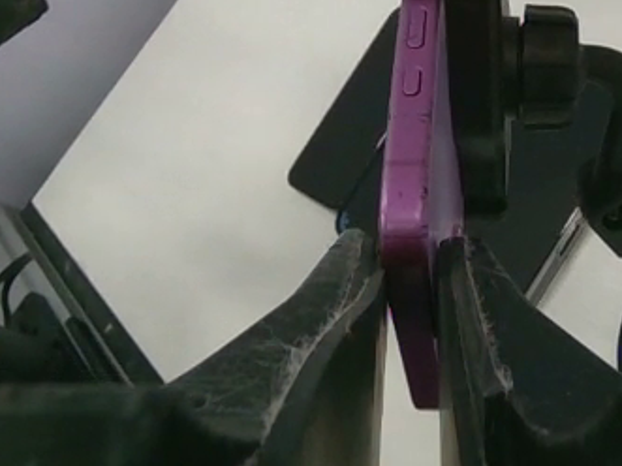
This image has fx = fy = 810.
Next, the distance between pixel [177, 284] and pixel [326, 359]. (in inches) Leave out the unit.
20.5
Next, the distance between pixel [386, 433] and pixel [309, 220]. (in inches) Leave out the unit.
6.3
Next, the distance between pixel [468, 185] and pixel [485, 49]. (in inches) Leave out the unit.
1.3
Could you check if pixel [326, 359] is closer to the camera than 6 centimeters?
no
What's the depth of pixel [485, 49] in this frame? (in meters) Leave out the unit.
0.156
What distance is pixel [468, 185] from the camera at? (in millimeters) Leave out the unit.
175
